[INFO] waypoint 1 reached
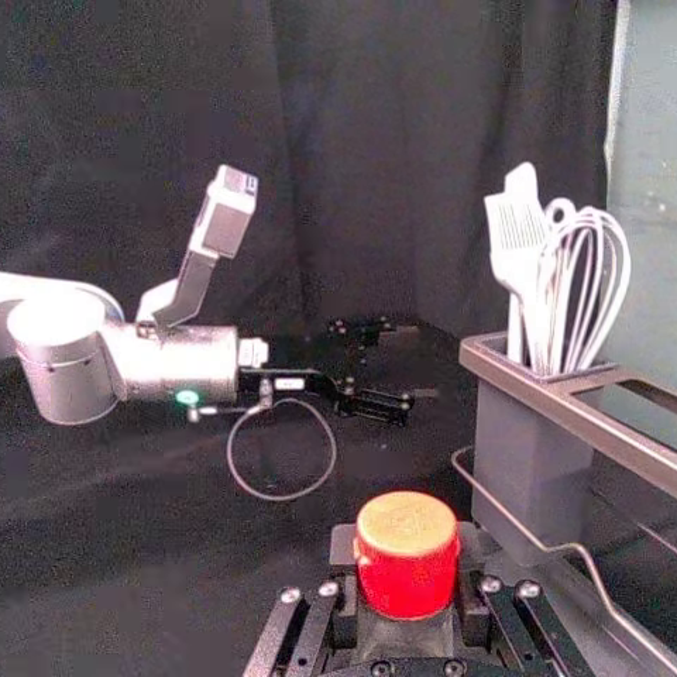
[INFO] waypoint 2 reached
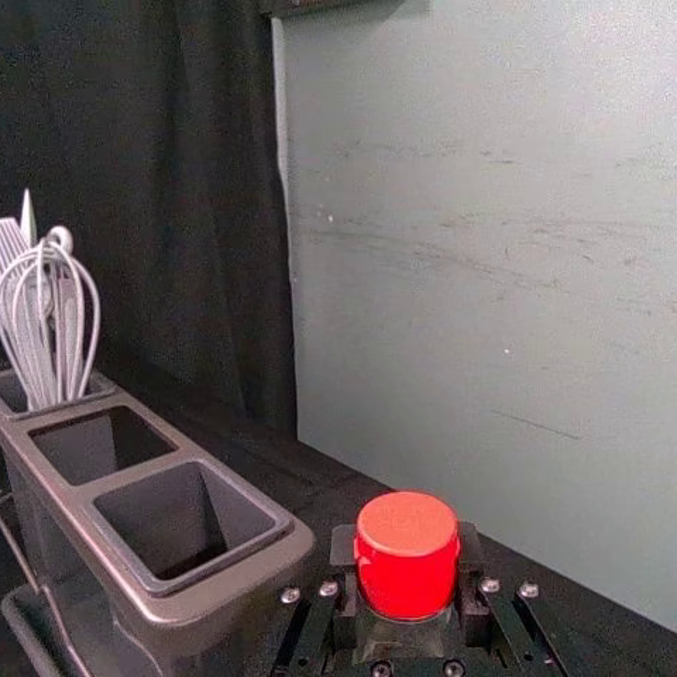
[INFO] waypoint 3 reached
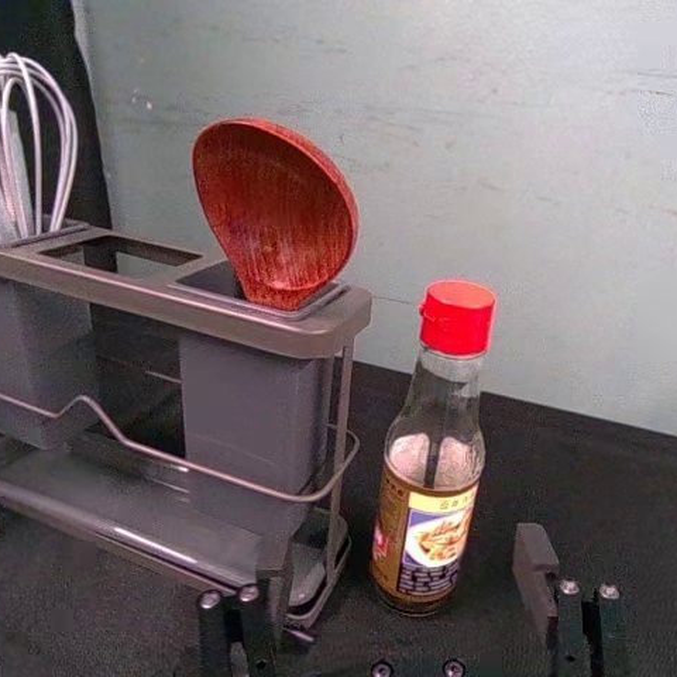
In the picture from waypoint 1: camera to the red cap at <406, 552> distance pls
12.4 centimeters

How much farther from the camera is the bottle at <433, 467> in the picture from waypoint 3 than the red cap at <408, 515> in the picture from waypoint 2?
10.4 centimeters

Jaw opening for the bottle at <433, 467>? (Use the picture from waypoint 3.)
4.5 centimeters

